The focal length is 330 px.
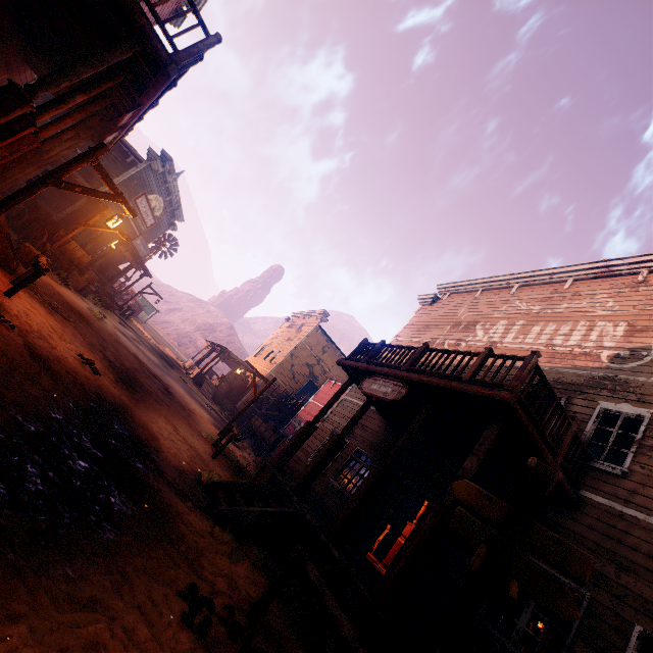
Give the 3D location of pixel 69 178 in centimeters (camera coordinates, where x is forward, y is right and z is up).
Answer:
(1606, -1262, 730)

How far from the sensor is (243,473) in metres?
11.3

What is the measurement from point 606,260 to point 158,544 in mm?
14097

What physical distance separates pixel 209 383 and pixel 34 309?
19.9m

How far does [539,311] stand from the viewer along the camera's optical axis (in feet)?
37.9

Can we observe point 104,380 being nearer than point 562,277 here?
Yes

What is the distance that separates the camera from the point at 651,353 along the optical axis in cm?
793

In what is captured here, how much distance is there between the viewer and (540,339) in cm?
1056

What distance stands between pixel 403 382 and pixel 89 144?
21.8m

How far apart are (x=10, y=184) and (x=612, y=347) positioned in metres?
19.6

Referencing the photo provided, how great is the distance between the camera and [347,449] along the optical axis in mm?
12414

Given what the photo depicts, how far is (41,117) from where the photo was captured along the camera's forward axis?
20.1ft

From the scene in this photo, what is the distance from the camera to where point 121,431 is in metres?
5.61

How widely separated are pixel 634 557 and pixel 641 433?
2502 mm

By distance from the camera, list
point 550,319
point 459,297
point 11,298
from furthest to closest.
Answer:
point 459,297 > point 550,319 > point 11,298

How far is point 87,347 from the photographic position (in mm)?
8398

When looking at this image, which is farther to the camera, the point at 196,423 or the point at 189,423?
the point at 196,423

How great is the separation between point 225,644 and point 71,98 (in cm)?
902

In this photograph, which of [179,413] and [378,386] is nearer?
[378,386]

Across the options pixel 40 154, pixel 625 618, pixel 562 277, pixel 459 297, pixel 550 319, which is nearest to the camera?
pixel 625 618

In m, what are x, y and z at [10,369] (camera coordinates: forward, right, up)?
(4.24, -4.10, -0.56)

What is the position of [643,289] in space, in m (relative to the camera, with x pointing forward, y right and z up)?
(9.52, 9.24, 1.09)

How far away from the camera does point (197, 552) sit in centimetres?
422
